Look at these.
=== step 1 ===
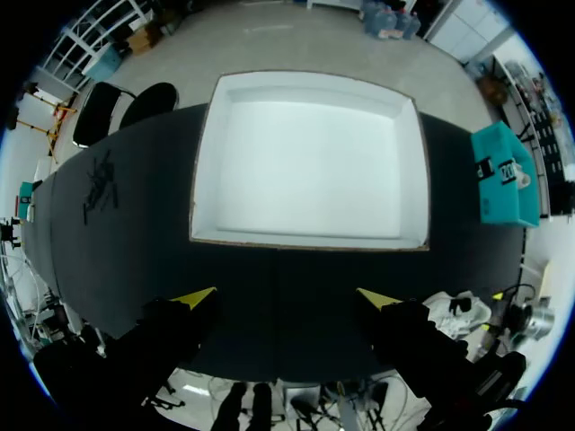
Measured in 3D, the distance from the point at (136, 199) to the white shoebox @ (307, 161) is 41.0 cm.
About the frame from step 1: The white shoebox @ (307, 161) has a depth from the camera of 34.7 cm.
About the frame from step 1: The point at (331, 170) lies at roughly 34.7 cm from the camera.
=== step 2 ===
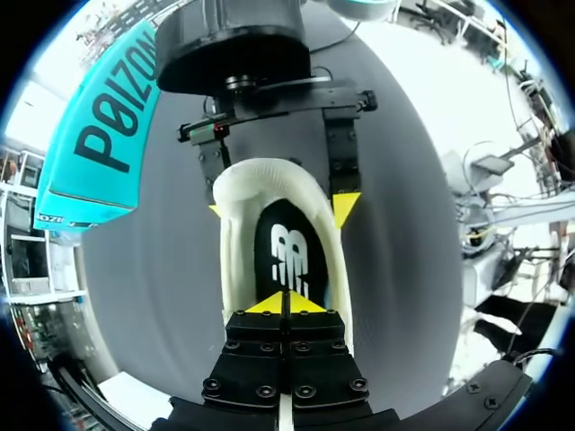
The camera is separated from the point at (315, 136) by 19.4 cm.
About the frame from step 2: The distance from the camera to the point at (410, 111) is 18.4 cm.
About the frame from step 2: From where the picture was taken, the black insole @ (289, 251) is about 14.6 cm away.
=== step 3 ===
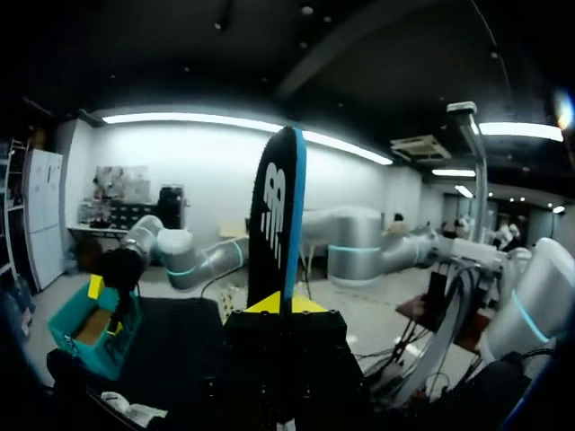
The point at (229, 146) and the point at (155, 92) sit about 173.1 cm from each other.
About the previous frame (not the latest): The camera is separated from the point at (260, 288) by 14.7 cm.
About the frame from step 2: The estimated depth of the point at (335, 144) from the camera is 11.4 cm.
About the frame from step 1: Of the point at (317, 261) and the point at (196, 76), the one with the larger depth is the point at (196, 76).
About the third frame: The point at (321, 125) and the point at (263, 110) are 110.6 cm apart.
